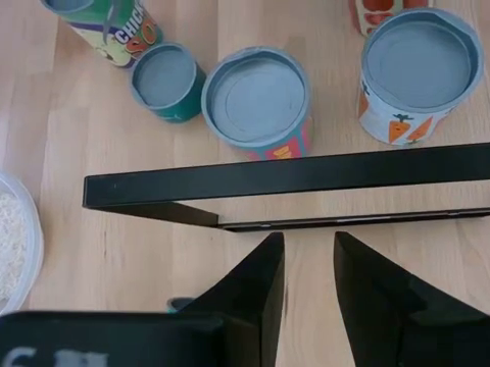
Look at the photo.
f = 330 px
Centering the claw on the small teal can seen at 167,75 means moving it 10.9 cm to the left and 4.8 cm up.
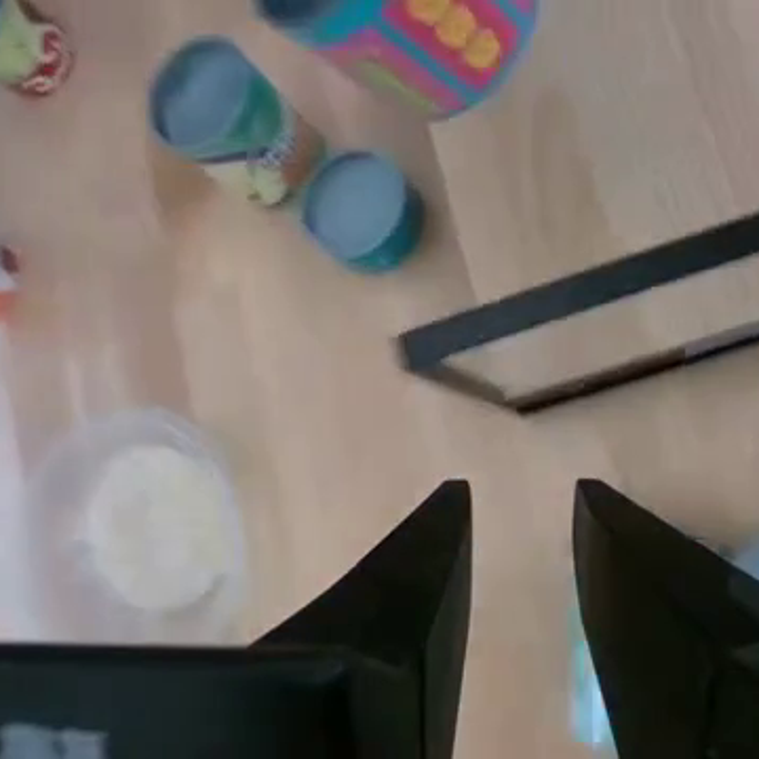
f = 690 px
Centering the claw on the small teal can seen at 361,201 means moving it 6.4 cm to the left and 2.2 cm up.
